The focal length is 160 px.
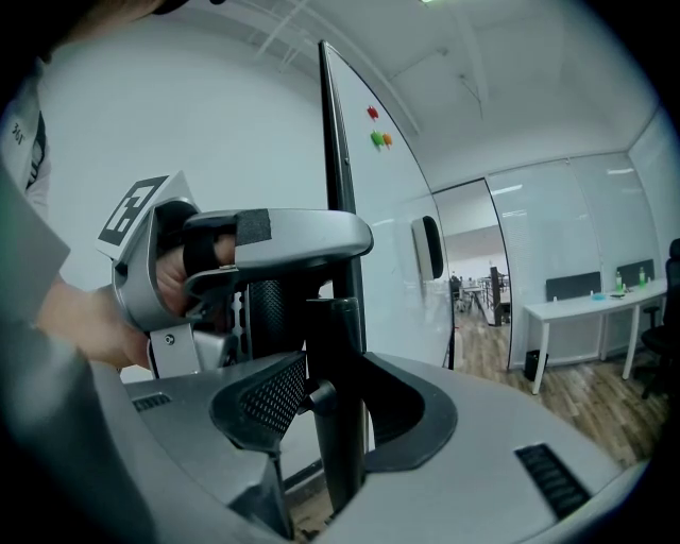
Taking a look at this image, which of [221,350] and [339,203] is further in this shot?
[339,203]

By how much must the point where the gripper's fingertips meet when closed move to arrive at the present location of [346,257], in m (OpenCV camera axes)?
(0.011, -0.060, -0.019)

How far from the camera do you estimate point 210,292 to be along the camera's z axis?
2.71 inches

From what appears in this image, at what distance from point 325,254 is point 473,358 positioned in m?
2.749

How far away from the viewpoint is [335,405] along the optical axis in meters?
0.087

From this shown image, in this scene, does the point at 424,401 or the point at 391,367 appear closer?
the point at 424,401

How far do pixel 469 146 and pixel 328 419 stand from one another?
2820 millimetres

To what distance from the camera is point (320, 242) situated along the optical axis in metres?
0.075

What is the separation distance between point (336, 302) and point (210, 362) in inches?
2.97

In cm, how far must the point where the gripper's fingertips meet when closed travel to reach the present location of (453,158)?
269.9

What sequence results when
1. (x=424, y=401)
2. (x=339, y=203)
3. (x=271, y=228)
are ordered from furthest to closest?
(x=339, y=203) → (x=271, y=228) → (x=424, y=401)

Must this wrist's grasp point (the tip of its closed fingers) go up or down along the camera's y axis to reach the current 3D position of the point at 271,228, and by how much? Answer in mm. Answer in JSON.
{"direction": "up", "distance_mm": 71}

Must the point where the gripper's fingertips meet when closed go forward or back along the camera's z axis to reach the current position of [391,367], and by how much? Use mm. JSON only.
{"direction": "back", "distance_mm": 31}

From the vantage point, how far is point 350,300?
9.3 centimetres

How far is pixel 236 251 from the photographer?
0.198 ft

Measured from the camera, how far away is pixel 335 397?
88 millimetres

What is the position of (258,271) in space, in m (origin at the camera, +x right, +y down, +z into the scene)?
(-0.035, 0.001, 0.065)

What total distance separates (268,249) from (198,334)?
0.061 meters

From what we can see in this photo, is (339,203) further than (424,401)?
Yes

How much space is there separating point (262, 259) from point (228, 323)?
0.205 ft

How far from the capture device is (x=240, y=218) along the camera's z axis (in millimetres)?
63

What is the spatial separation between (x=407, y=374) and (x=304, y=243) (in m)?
0.080

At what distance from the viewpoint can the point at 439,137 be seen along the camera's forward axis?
1.677 metres

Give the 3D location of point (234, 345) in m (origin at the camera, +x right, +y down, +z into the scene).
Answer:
(-0.063, 0.045, 0.081)

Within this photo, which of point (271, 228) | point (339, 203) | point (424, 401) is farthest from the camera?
point (339, 203)

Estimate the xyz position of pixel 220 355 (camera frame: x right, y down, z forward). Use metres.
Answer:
(-0.060, 0.043, 0.065)

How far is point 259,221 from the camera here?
0.214ft
